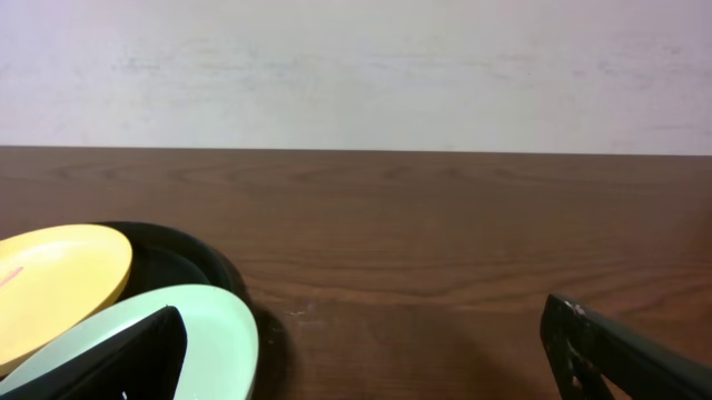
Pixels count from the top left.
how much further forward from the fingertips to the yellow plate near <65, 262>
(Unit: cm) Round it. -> The yellow plate near <65, 262>: 23 centimetres.
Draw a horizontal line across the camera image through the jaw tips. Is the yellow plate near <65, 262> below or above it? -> The yellow plate near <65, 262> appears above the jaw tips in the camera image.
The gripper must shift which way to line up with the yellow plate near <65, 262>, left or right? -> left
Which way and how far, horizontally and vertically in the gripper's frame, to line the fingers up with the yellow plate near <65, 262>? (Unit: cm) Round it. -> Go 30 centimetres to the left and 14 centimetres down.
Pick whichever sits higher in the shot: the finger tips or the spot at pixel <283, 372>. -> In the shot, the finger tips appear higher than the spot at pixel <283, 372>.
